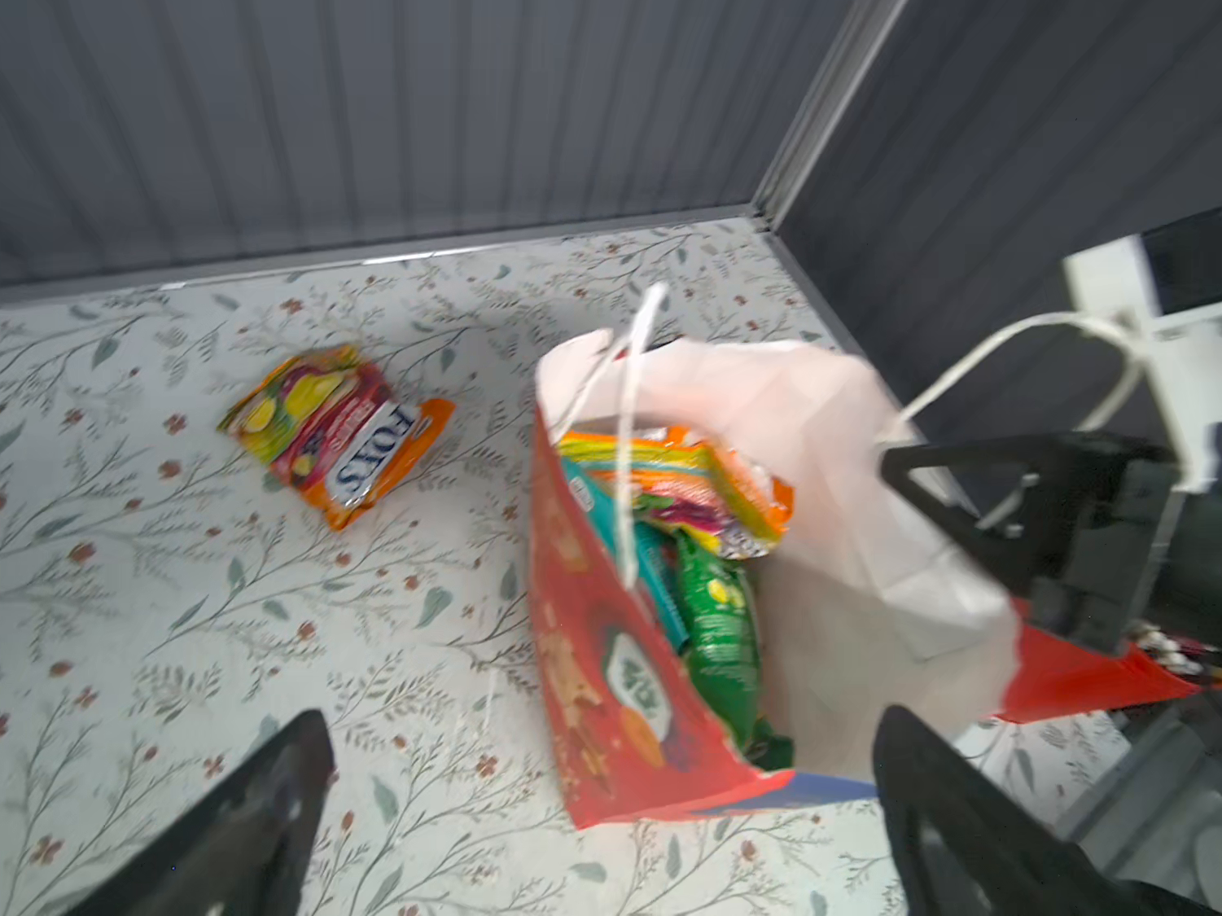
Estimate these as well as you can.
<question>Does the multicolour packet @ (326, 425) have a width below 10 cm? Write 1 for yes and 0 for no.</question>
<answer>0</answer>
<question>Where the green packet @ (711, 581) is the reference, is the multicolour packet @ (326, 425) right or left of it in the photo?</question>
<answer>left</answer>
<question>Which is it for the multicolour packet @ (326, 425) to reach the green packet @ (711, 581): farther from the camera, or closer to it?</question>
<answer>closer</answer>
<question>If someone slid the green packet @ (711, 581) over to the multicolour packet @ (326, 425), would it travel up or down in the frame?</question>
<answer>up</answer>
